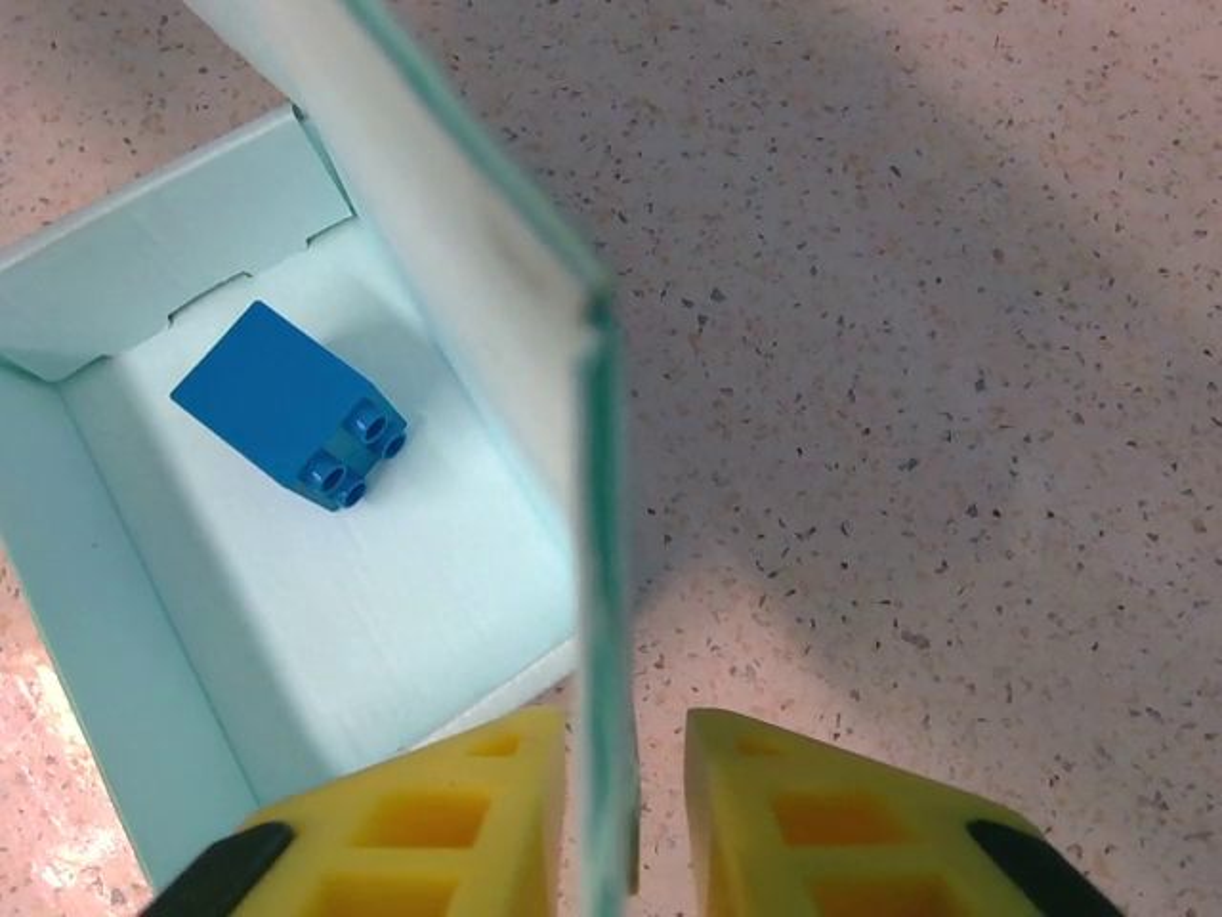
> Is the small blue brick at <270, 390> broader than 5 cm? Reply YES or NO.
NO
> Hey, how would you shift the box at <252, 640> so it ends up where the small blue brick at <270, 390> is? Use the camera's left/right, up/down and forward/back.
1.3 cm to the right; 6.4 cm up; 1.9 cm back
